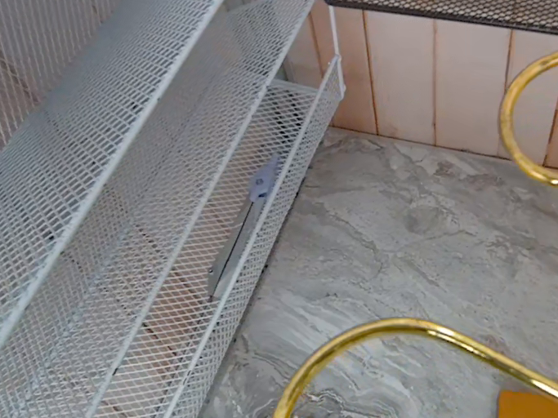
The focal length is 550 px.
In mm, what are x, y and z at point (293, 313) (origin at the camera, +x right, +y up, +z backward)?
(17, -93, -513)

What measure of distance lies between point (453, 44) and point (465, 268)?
0.637 ft

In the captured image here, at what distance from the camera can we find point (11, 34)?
0.353 metres

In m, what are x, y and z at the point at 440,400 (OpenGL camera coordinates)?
(0.136, -0.151, -0.433)

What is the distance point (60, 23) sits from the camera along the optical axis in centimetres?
38.1

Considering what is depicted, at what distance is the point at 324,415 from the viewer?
0.454 m

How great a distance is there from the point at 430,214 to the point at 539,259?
0.113 meters

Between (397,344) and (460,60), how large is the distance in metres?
0.255

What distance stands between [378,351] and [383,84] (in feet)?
0.843

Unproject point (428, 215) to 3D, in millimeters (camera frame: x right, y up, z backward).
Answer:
(151, -7, -530)

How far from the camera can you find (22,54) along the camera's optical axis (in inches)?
14.21

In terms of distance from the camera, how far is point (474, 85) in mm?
518

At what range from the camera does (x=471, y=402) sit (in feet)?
1.397

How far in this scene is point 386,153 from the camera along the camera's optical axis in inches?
23.01

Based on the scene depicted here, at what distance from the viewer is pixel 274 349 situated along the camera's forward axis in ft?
1.638

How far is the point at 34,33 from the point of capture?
365mm
